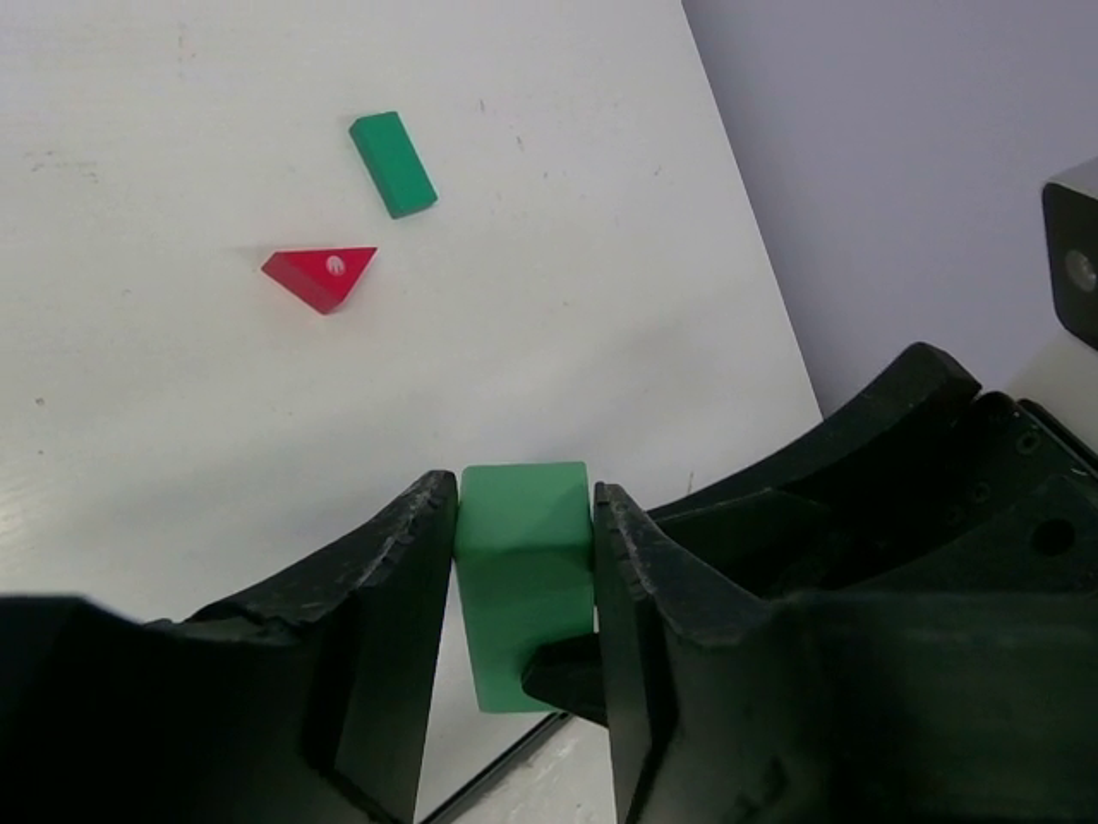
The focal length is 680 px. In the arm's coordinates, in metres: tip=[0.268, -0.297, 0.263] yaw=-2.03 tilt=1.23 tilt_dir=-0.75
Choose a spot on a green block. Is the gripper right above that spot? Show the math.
Green block: at (524, 514)
Where the gripper would land: (514, 494)
Offset right in the image ≈ 0.000 m
Offset up in the image ≈ -0.004 m
Image right, in the arm's axes = (cos(yaw), sin(yaw)) = (cos(-2.03), sin(-2.03)) = (-0.443, -0.896)
Image up, in the arm's axes = (-sin(yaw), cos(yaw)) = (0.896, -0.443)
Move = offset right × image right + offset up × image up = 0.000 × (-0.443, -0.896) + (-0.004) × (0.896, -0.443) = (-0.004, 0.002) m
Target = tip + move = (0.268, -0.297) + (-0.004, 0.002) = (0.264, -0.295) m
Distance to move = √((-0.004)² + 0.002²) = 0.004 m
Lined up (within 0.02 m)? 0.004 < 0.02, so yes
